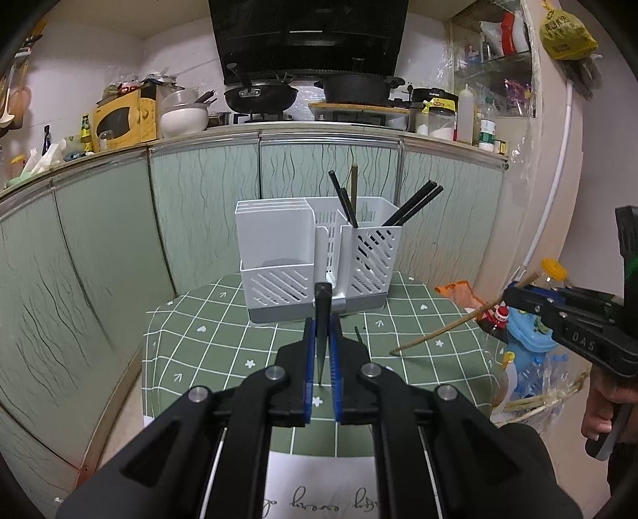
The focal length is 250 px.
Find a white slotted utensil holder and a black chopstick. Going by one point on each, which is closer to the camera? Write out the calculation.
White slotted utensil holder: pixel (351, 258), depth ~ 35.6 cm
Black chopstick: pixel (428, 186), depth ~ 29.8 cm
Comparison: 29.8 < 35.6
Answer: black chopstick
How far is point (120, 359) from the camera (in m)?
0.59
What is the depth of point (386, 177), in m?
0.74
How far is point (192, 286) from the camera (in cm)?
97.4
